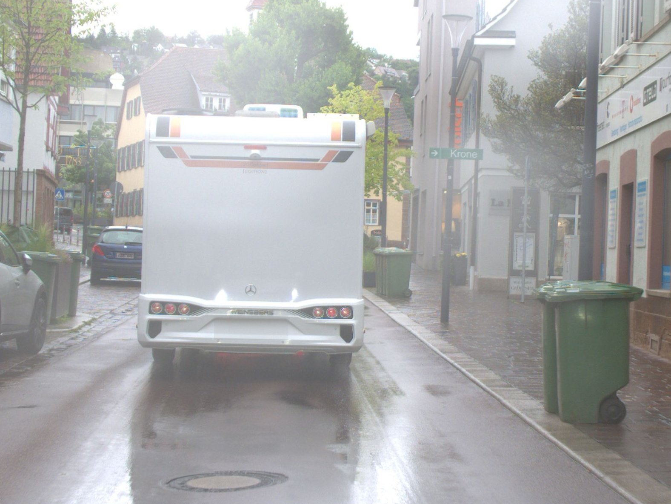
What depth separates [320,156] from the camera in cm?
1419

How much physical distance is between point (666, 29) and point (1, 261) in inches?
397

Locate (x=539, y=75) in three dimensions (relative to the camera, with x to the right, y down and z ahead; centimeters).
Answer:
(511, -439, 3668)

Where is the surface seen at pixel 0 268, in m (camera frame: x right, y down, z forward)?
(-3.45, 0.17, 14.97)

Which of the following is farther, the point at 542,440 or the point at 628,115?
the point at 628,115

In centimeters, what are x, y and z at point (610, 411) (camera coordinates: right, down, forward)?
(212, 122, 1130)

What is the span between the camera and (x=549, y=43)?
36.7 m

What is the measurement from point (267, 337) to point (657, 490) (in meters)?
6.03

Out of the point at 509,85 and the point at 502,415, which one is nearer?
the point at 502,415

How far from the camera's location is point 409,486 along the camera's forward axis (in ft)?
28.8

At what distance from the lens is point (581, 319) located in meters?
11.3

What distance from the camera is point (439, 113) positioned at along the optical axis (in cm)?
5730

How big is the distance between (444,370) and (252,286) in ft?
10.0

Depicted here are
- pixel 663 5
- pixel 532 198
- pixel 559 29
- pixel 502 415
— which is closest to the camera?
pixel 502 415

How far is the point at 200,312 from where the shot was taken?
1413 cm

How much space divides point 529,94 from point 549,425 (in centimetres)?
2596

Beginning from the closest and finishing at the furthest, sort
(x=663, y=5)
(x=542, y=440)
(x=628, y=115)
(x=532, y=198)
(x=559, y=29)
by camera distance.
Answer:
(x=542, y=440)
(x=663, y=5)
(x=628, y=115)
(x=532, y=198)
(x=559, y=29)

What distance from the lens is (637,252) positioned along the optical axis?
21.3 metres

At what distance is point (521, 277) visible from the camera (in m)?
33.6

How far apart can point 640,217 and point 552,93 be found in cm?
1073

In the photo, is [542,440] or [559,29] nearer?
[542,440]

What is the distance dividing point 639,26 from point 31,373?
10616 millimetres

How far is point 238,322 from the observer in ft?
46.2
